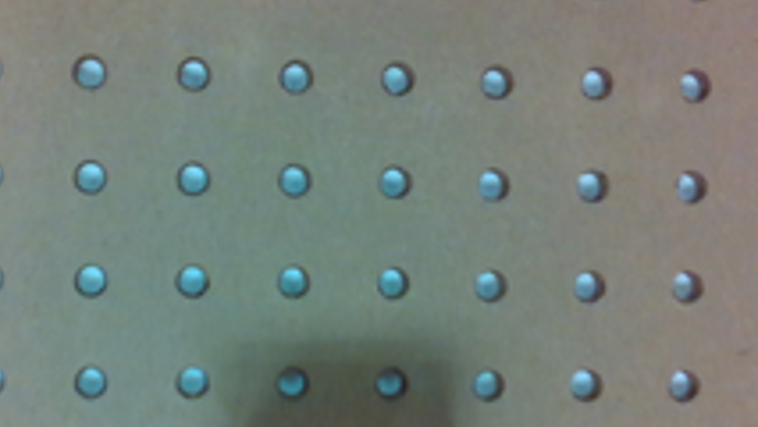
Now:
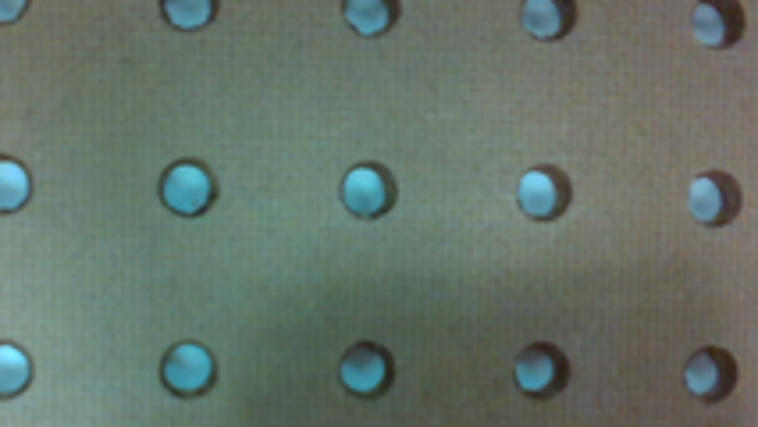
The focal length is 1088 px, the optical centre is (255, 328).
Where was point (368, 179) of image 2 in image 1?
[295, 273]
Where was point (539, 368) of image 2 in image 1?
[392, 381]
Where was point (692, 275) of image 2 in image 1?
[478, 330]
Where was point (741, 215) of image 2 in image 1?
[507, 295]
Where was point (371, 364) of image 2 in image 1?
[296, 379]
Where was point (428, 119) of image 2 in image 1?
[327, 243]
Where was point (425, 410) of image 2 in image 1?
[325, 406]
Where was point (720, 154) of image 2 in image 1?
[495, 261]
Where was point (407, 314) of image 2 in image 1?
[315, 352]
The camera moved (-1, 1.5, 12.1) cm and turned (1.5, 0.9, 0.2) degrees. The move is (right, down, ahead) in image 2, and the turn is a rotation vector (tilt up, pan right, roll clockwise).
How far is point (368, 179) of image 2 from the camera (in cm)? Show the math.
Match in image 1: (295, 273)
Lens distortion: small
Without the rotation = (295, 273) rotated by (-1.5, -0.9, -0.2) degrees = (278, 301)
Parallax in y = 301 - 179 = 122 px
Pixels from centre = 301 - 328 = -27 px
Depth = (focal length · move down - pixels from centre · move ahead) / parallax = (1088 · 1.5 - (-27) · 12.1) / 122 = (1632 - (-326.7)) / 122 = 1958.7 / 122 = 16.1 cm
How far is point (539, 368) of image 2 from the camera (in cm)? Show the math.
Match in image 1: (392, 381)
Lens distortion: small
Without the rotation = (392, 381) rotated by (-1.5, -0.9, -0.2) degrees = (375, 409)
Parallax in x = 375 - 539 = -164 px
Pixels from centre = 375 - 255 = 120 px
Depth = (focal length · move right - pixels from centre · move ahead) / parallax = (1088 · (-1) - 120 · 12.1) / (-164) = (-1088 - 1452) / (-164) = -2540 / (-164) = 15.5 cm
